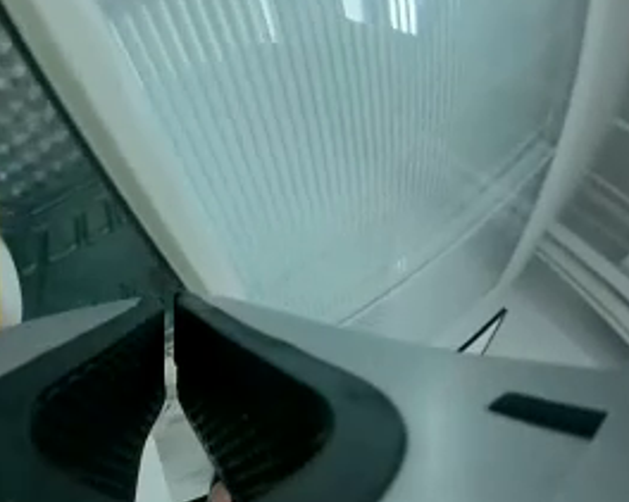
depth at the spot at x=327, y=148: 62 cm
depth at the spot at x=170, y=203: 15 cm
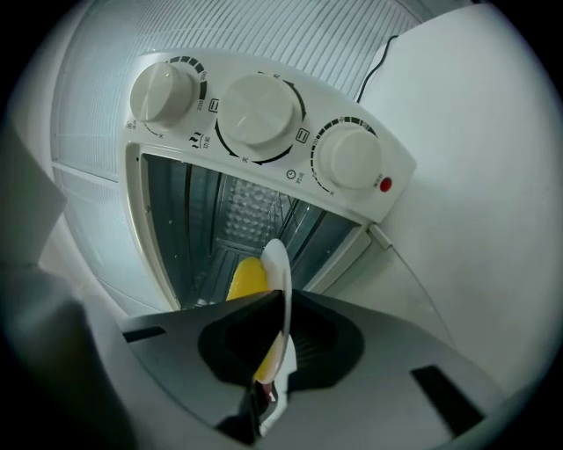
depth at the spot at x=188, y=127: 6 cm
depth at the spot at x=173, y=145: 6 cm
